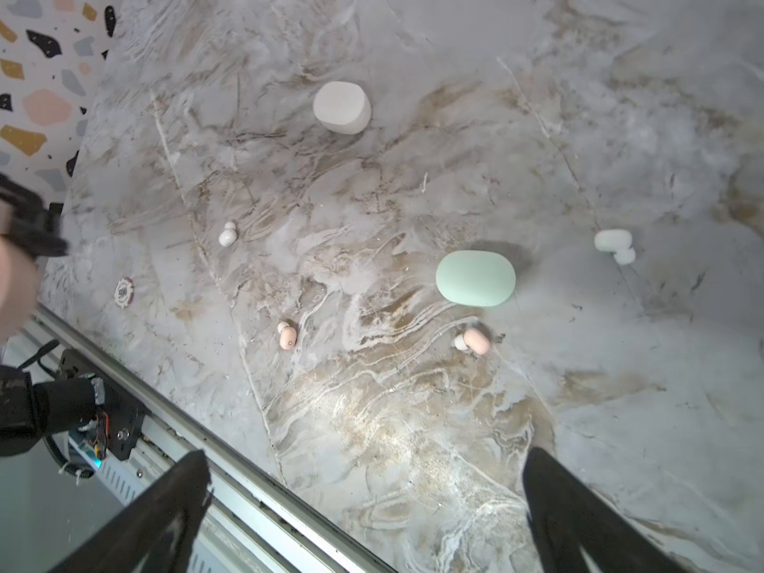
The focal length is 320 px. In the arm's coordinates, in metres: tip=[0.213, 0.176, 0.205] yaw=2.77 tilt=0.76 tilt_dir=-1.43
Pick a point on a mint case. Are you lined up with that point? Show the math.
Mint case: pixel (474, 277)
Where the gripper would land if it went straight down: (460, 387)
Gap right in the image ≈ 0.019 m
Gap up in the image ≈ 0.080 m
Image right, in the arm's axes = (cos(yaw), sin(yaw)) = (cos(2.77), sin(2.77)) = (-0.932, 0.363)
Image up, in the arm's axes = (-sin(yaw), cos(yaw)) = (-0.363, -0.932)
Move = gap right · image right + gap up · image up = 0.019 · (-0.932, 0.363) + 0.080 · (-0.363, -0.932) = (-0.047, -0.068) m
New position = tip + move = (0.213, 0.176) + (-0.047, -0.068) = (0.166, 0.108) m
Length of the move = √((-0.047)² + (-0.068)²) = 0.083 m
Lined up (within 0.02 m)? 0.083 ≥ 0.02, so no
